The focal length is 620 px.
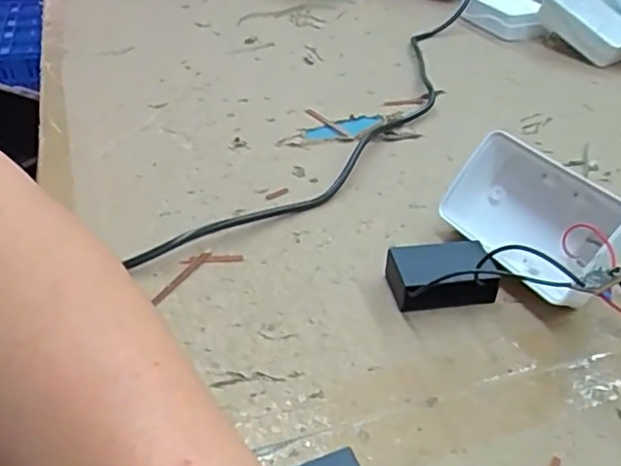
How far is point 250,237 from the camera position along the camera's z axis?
33.9cm

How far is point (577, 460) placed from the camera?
231 millimetres

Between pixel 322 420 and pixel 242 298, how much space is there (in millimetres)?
80

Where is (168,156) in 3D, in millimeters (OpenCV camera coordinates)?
(-94, -51, 415)

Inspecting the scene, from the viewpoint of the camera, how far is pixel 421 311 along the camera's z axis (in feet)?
0.96

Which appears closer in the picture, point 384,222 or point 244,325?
point 244,325

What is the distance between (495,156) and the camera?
1.087 feet

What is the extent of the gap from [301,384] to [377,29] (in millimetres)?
477

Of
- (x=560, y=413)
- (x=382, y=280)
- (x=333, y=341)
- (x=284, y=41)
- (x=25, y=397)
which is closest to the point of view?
(x=25, y=397)

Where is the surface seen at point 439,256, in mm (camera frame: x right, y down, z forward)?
(64, 12, 308)

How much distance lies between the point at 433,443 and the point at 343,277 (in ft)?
0.33

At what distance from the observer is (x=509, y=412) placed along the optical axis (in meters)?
0.25

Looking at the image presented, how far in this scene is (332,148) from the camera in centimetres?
42.6

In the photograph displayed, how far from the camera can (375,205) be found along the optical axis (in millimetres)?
372

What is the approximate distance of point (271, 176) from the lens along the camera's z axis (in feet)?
1.29

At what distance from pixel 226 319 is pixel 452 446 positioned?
0.12 metres

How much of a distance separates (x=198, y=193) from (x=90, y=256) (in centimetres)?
16.9

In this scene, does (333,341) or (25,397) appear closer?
(25,397)

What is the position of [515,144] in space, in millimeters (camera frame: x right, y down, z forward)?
(107, -46, 322)

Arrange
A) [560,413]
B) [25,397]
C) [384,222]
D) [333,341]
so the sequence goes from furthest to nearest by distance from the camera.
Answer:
[384,222] > [333,341] > [560,413] > [25,397]

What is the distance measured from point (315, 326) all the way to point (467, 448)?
0.280 ft

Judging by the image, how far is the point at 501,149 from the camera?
328 mm

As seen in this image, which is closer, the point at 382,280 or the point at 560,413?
the point at 560,413
